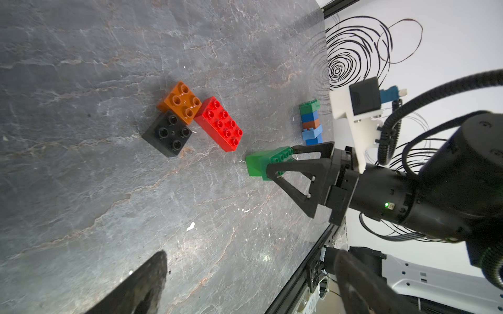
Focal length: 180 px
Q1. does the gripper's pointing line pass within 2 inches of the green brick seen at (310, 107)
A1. no

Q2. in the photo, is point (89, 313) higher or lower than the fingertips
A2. lower

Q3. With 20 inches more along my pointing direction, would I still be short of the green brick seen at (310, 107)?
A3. no

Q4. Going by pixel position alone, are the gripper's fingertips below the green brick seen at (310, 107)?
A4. yes

